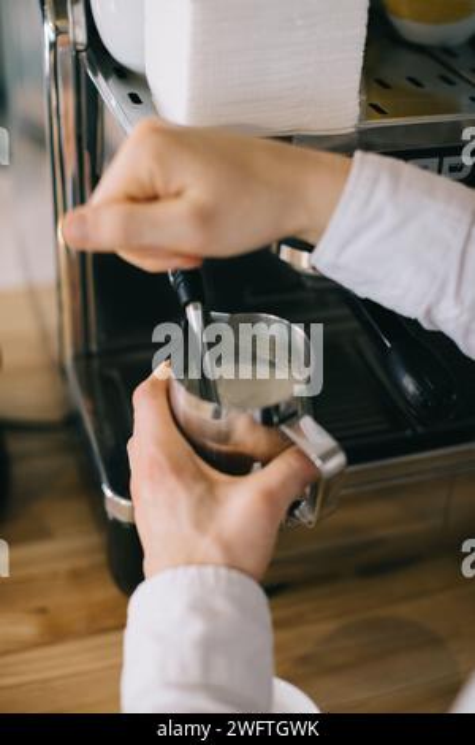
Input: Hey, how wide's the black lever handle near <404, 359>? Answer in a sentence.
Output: I'd put it at 1.2 inches.
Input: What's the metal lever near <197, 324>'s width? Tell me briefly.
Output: 0.5 inches wide.
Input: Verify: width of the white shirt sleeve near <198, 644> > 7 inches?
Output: No.
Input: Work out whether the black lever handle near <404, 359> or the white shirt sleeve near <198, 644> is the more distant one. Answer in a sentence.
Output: The more distant is the black lever handle.
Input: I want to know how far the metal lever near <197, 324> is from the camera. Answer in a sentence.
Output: It's 39.1 inches away.
